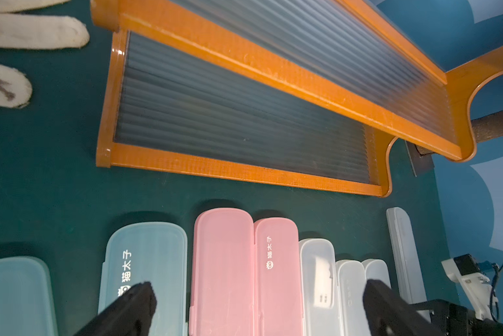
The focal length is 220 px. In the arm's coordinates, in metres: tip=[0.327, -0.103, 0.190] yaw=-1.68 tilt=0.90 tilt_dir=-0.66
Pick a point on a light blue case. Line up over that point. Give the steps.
Light blue case: at (147, 248)
Spot straight below the gripper: (174, 249)
Gap right in the picture ≈ -0.026 m
Gap up in the picture ≈ 0.003 m
Picture right, in the arm's axes = (cos(yaw), sin(yaw)) = (cos(-1.68), sin(-1.68)) = (-0.109, -0.994)
Picture up, in the arm's axes = (-sin(yaw), cos(yaw)) = (0.994, -0.109)
Move = gap right × picture right + gap up × picture up = -0.026 × (-0.109, -0.994) + 0.003 × (0.994, -0.109) = (0.006, 0.026) m
Goal = tip + move = (0.327, -0.103) + (0.006, 0.026) = (0.333, -0.077) m
Distance to move = √(0.006² + 0.026²) = 0.027 m
Lined up before moving (within 0.02 m)? 0.027 ≥ 0.02, so no
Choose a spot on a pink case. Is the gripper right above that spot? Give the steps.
Pink case: at (277, 255)
Spot straight below the gripper: (174, 249)
Gap right in the picture ≈ 0.134 m
Gap up in the picture ≈ -0.014 m
Picture right, in the arm's axes = (cos(yaw), sin(yaw)) = (cos(-1.68), sin(-1.68)) = (-0.109, -0.994)
Picture up, in the arm's axes = (-sin(yaw), cos(yaw)) = (0.994, -0.109)
Move = gap right × picture right + gap up × picture up = 0.134 × (-0.109, -0.994) + (-0.014) × (0.994, -0.109) = (-0.029, -0.132) m
Goal = tip + move = (0.327, -0.103) + (-0.029, -0.132) = (0.298, -0.235) m
Distance to move = √((-0.029)² + (-0.132)²) = 0.135 m
Lined up (within 0.02 m)? 0.135 ≥ 0.02, so no
